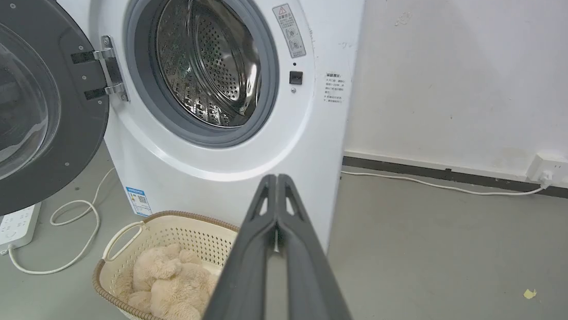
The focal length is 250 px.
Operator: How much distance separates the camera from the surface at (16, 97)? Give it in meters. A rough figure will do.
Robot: 0.38 m.
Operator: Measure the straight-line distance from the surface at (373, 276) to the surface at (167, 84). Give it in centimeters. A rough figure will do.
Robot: 72 cm.
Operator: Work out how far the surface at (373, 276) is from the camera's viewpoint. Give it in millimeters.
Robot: 650 mm.
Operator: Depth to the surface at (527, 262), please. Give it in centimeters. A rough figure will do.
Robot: 68 cm.
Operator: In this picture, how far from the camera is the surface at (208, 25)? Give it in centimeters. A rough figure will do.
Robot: 72 cm.
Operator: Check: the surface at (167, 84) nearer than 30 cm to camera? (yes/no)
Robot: No.
